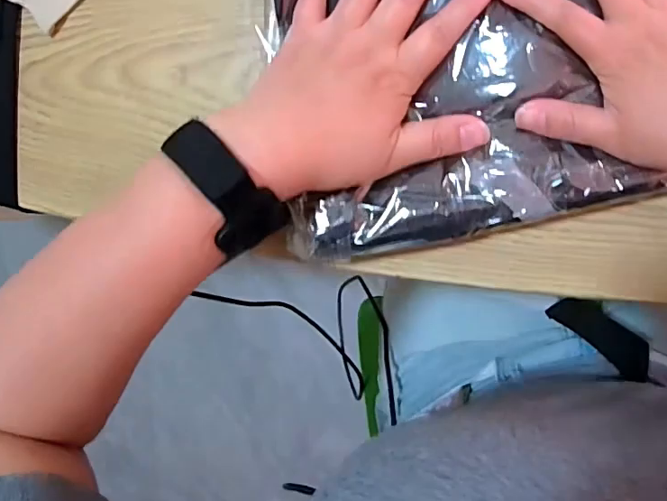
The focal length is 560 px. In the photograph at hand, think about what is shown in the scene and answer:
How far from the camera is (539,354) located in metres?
0.44

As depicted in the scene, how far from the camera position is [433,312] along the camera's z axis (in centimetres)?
54.7

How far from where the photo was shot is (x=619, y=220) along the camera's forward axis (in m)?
0.29

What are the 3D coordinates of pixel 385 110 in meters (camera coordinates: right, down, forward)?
(0.025, -0.070, 0.271)

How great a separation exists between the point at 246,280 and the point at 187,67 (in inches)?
33.83

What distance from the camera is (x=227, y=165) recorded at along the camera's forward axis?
240 millimetres

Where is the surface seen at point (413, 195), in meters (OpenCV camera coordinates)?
(0.041, -0.028, 0.285)

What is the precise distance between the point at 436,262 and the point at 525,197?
0.226 feet

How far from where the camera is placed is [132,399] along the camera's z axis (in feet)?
4.27

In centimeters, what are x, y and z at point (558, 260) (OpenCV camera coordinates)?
(12.6, 0.7, 29.6)

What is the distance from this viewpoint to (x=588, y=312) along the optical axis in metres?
0.44

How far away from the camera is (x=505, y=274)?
0.31 meters

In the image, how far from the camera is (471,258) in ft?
1.01

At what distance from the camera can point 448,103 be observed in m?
0.28
